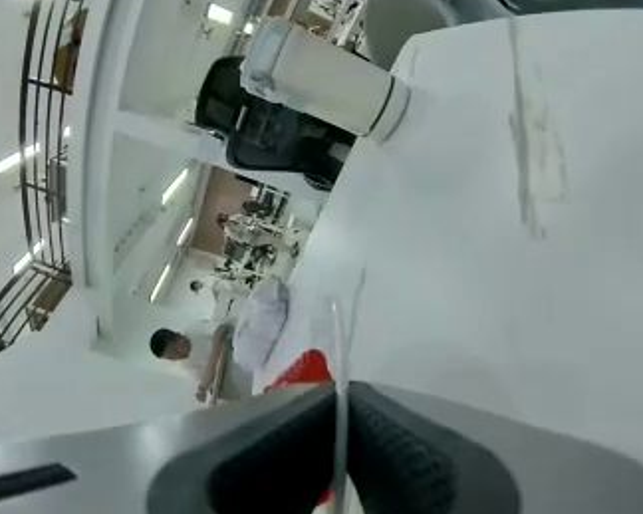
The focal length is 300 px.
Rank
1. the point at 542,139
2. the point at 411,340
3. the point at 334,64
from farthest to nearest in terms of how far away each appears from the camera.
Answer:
1. the point at 334,64
2. the point at 411,340
3. the point at 542,139

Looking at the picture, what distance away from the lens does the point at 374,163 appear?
35.5 centimetres

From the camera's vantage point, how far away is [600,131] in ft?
0.315

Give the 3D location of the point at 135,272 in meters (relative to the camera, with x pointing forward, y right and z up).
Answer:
(4.621, -3.093, -0.293)

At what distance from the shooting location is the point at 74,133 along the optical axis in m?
2.448

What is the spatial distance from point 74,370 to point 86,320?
256.0 centimetres

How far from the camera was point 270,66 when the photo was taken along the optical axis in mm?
266

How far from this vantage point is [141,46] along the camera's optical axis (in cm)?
234.0

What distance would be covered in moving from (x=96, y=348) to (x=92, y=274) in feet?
3.914

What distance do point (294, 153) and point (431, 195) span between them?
40.47 inches

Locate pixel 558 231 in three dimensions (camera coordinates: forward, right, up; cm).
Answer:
(11.2, 10.6, 1.0)

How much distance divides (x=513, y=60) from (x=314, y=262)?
37.8cm

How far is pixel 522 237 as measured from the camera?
131 mm

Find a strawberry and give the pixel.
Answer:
(300, 372)

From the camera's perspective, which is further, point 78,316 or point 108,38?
point 78,316

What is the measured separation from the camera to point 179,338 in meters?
1.829

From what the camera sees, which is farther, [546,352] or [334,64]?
[334,64]

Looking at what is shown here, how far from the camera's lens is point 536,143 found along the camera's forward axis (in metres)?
0.132
